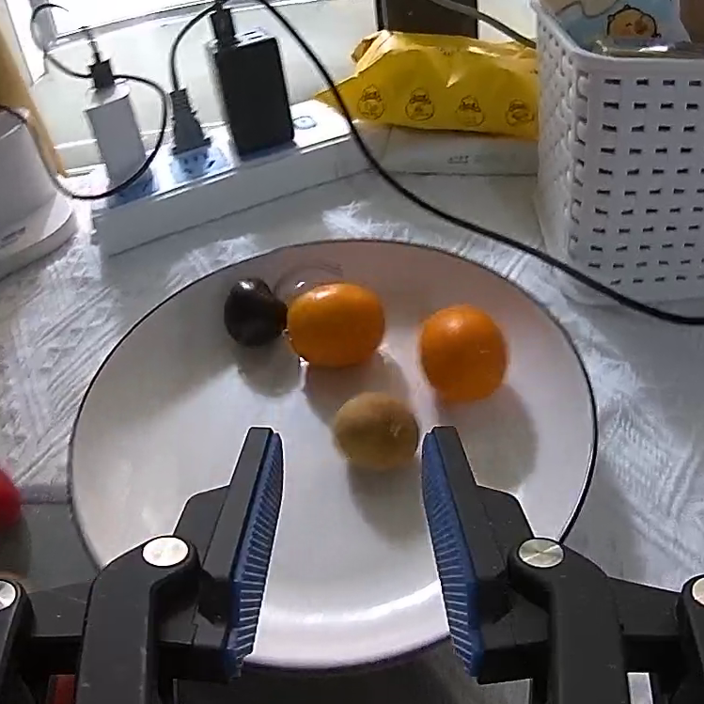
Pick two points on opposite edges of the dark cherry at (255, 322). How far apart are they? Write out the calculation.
True span ≈ 2.9 cm
Endpoints: (255, 278), (255, 348)
Span in the image = 348 − 278 = 70 px
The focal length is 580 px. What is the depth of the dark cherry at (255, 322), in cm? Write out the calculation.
Depth = focal length × true span / span in the image = 580 × 2.9 / 70 = 24.0 cm
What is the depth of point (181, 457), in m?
0.203
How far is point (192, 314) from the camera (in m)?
0.239
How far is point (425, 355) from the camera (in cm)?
20.4
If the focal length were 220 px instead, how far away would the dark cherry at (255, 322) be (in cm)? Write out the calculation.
Depth = focal length × true span / span in the image = 220 × 2.9 / 70 = 9.1 cm
